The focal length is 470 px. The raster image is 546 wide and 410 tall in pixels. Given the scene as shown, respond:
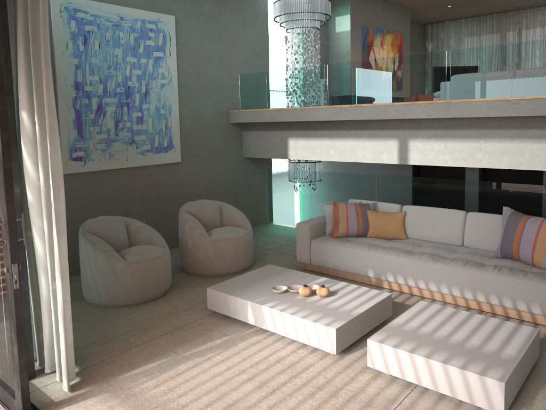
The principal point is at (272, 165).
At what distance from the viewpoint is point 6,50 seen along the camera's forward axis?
10.3 feet

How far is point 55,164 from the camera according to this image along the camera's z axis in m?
3.14

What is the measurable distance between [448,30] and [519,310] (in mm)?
10081

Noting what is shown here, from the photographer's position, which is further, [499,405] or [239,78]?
[239,78]

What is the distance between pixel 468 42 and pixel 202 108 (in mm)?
8266

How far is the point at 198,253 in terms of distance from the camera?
547 cm

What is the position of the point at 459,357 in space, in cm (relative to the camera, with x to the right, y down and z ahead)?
(120, 123, 303)

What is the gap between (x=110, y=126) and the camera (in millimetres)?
5928

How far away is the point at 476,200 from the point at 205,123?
3.94 meters

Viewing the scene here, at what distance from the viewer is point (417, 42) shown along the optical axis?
12667 mm

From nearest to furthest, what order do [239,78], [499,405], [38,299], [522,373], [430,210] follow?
1. [499,405]
2. [522,373]
3. [38,299]
4. [430,210]
5. [239,78]

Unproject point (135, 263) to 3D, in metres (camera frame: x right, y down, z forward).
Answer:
(-1.36, 0.97, 4.66)

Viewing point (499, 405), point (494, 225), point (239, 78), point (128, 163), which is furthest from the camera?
point (239, 78)

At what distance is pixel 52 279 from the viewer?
323 cm

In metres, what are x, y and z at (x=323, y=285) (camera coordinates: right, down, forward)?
(0.44, 1.05, 4.12)

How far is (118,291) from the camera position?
460 centimetres

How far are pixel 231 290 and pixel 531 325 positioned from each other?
2.62 metres

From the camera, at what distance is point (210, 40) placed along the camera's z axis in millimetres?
7147

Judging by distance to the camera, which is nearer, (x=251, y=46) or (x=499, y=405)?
(x=499, y=405)

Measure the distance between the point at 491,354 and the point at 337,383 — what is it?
40.4 inches

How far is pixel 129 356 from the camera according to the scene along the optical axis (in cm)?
366

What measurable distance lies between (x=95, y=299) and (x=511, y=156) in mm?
4595

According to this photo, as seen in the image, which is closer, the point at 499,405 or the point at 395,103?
the point at 499,405
